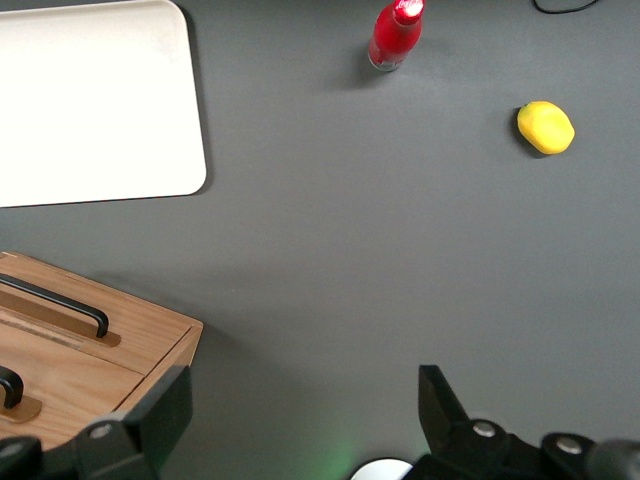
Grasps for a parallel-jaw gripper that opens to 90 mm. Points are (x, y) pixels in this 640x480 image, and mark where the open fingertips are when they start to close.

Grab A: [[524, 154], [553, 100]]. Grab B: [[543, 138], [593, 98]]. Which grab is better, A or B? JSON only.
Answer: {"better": "A", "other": "finger_hits_object"}

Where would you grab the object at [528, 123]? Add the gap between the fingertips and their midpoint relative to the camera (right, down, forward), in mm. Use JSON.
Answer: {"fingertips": [[515, 151], [563, 103]], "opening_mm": 89, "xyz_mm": [302, -159, 538]}

